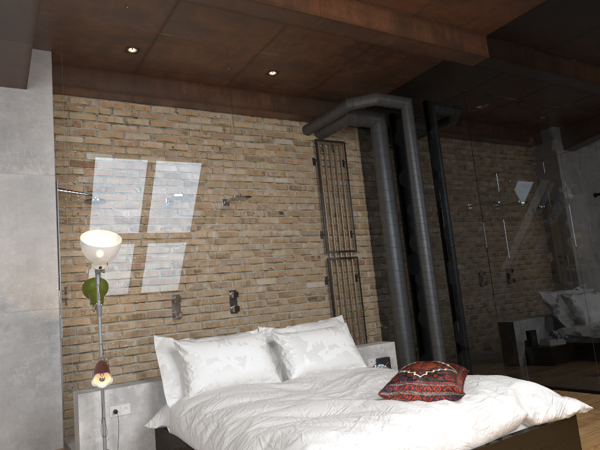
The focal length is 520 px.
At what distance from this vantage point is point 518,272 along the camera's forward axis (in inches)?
191

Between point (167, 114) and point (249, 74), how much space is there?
943 millimetres

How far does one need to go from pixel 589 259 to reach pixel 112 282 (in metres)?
3.82

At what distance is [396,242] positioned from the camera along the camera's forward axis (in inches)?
235

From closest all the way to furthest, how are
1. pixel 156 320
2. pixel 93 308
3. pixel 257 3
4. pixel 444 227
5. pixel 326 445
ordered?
pixel 326 445 < pixel 93 308 < pixel 257 3 < pixel 156 320 < pixel 444 227

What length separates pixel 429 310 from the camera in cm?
546

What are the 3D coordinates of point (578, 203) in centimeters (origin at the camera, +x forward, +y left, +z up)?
(435, -233, 18)

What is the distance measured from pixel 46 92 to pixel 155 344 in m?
2.44

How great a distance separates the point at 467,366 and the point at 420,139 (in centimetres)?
251

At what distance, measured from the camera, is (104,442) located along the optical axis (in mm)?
3392

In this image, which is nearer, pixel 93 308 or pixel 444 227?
pixel 93 308

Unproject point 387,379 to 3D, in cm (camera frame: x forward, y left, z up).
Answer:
(338, -57, -100)

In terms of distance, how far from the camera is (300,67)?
522 centimetres

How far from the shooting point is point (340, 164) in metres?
5.28

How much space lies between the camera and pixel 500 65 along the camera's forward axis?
16.4ft

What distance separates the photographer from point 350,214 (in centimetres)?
523

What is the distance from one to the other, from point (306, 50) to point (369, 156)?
1984mm

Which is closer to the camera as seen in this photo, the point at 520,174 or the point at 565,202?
the point at 565,202

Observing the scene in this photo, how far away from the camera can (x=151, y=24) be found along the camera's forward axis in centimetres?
433

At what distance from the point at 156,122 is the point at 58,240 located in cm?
136

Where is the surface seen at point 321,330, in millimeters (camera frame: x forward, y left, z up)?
(4242, -175, -863)

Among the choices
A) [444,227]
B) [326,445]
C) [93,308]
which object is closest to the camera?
[326,445]

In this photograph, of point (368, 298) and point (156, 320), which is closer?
point (156, 320)
